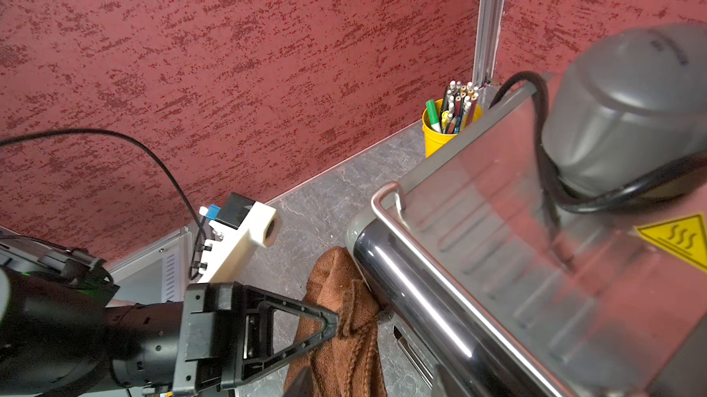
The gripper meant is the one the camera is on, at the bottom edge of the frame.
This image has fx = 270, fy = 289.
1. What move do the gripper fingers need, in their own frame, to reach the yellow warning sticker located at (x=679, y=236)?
Right 0.142 metres; up 0.032 metres; forward 0.047 metres.
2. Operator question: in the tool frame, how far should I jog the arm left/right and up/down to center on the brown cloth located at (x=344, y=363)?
Left 0.018 metres; down 0.083 metres.
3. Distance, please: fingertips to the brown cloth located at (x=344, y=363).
0.114 metres.
